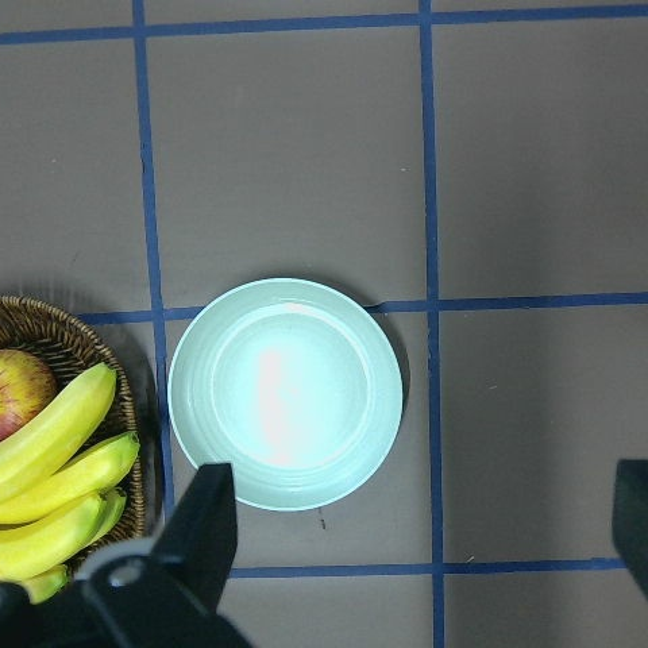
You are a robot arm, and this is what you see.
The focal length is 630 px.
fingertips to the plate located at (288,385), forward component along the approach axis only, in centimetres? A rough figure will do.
It's 37 cm.
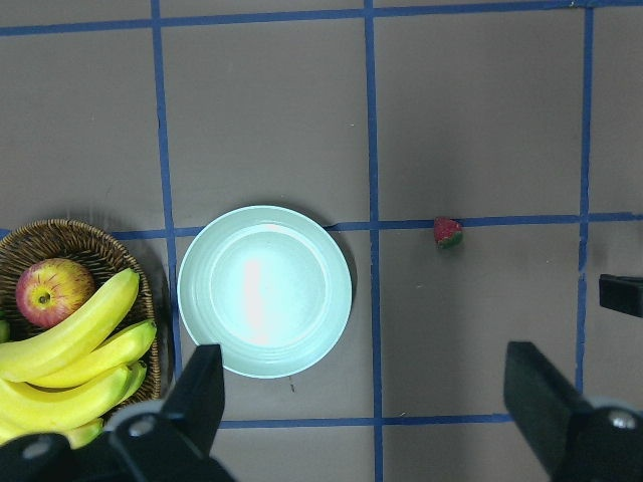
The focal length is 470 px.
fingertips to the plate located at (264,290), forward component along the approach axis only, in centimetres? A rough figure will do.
It's 37 cm.
